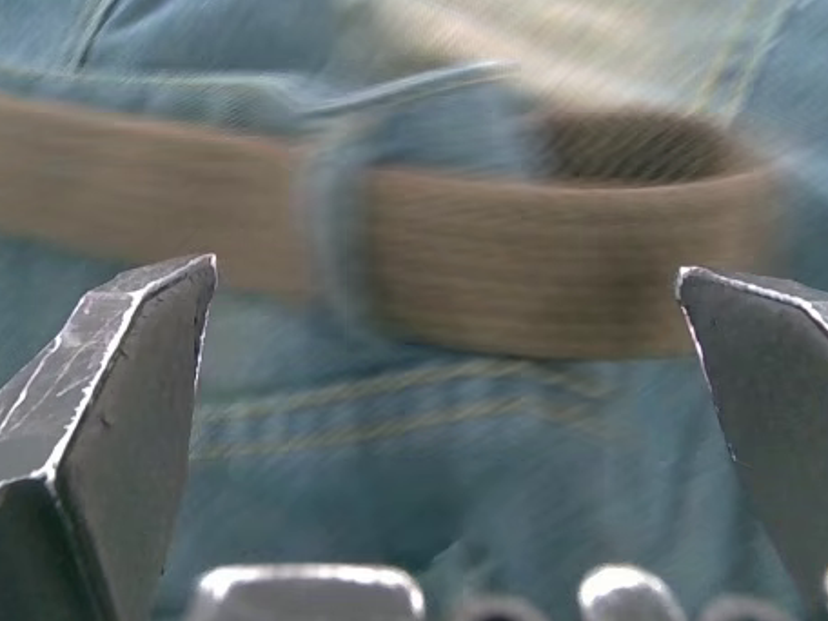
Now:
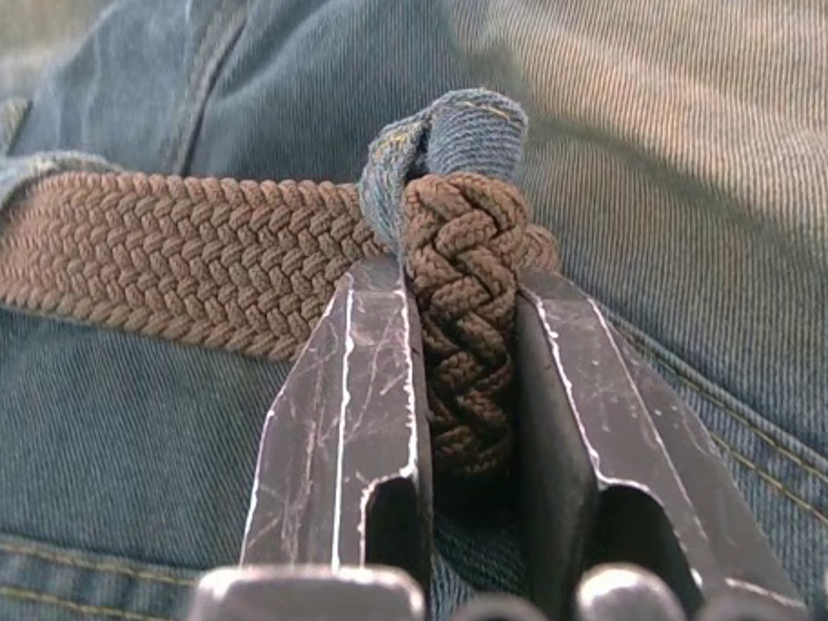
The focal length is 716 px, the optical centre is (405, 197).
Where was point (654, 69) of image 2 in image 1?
[478, 29]
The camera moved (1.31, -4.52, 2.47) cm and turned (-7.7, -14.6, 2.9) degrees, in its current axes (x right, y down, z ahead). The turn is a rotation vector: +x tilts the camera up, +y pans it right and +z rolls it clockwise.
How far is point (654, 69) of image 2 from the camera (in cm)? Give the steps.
Match in image 1: (478, 29)
Lens distortion: small
Without the rotation = (478, 29) rotated by (7.7, 14.6, -2.9) degrees = (667, -100)
Parallax in y = -100 - 69 = -169 px
Pixels from centre = -100 - 197 = -297 px
Depth = (focal length × move down - pixels from centre × move ahead) / parallax = (716 × (-4.52) - (-297) × 2.47) / (-169) = (-3236.32 - (-733.59)) / (-169) = -2502.73 / (-169) = 14.8 cm
